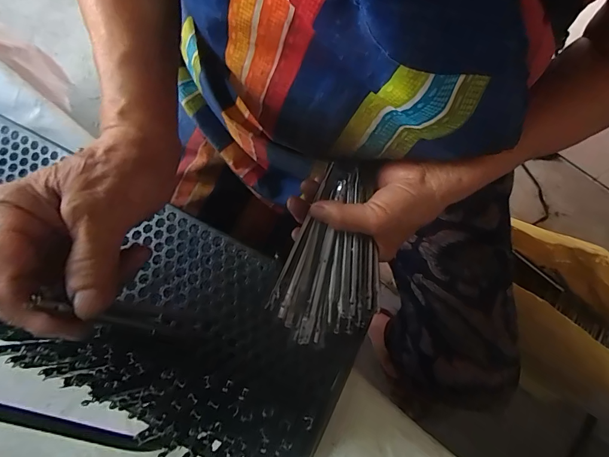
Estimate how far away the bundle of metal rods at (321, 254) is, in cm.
30.1
